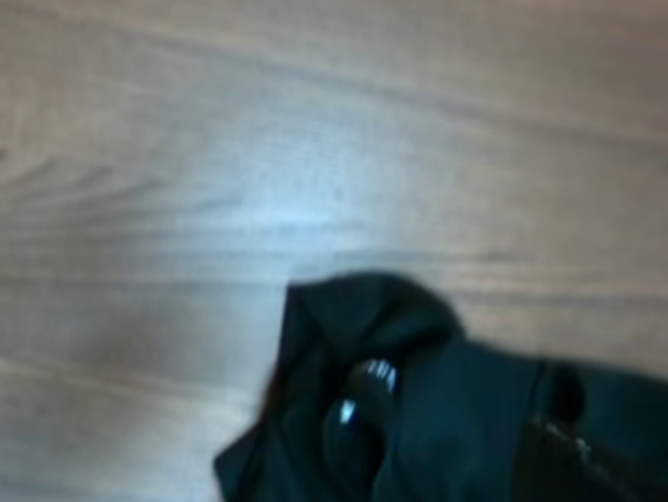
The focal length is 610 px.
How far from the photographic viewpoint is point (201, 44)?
374mm

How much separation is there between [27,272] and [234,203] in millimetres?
134

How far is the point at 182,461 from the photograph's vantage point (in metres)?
0.37

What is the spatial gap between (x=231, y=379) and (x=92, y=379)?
0.09 metres

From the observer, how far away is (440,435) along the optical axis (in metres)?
0.37

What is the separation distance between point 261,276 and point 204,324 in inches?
1.83

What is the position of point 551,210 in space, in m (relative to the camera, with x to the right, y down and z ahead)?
(0.145, -0.028, 0.437)

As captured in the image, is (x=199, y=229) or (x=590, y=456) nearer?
(x=590, y=456)

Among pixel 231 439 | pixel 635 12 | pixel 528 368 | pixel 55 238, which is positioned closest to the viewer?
pixel 55 238

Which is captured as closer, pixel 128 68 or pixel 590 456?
pixel 590 456

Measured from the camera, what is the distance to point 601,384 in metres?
0.42

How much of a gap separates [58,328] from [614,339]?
369mm

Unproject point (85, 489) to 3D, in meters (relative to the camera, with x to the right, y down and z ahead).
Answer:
(-0.151, 0.145, 0.356)

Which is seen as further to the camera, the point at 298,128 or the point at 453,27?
the point at 453,27

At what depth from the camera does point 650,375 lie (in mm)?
455

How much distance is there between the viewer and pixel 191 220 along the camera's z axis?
0.37 metres

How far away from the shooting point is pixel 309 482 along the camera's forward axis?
0.36 metres

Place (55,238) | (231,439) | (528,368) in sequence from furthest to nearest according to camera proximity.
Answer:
(528,368) → (231,439) → (55,238)

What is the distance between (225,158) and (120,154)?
65mm

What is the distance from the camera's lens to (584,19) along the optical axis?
1.458 ft

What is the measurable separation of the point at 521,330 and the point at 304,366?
0.15 metres

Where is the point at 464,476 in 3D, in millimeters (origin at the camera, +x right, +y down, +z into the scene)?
(72, 128, 366)

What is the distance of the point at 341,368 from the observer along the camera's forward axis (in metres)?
0.38
